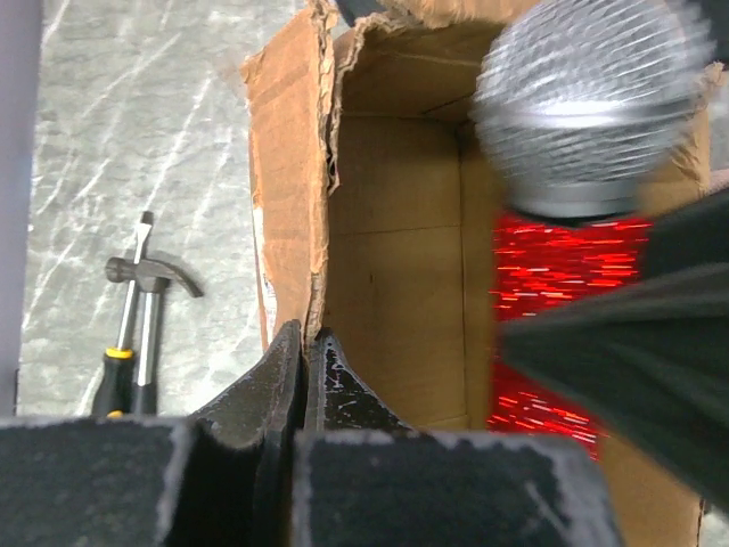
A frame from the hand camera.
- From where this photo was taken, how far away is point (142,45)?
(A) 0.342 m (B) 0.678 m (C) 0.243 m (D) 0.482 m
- A
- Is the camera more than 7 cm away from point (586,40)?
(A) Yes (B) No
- A
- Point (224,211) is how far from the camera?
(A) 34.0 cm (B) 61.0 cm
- A
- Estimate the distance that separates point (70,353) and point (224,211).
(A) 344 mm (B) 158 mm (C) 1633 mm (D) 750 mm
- B
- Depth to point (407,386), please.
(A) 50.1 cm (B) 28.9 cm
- B
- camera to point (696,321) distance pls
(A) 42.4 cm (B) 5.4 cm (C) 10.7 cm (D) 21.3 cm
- C
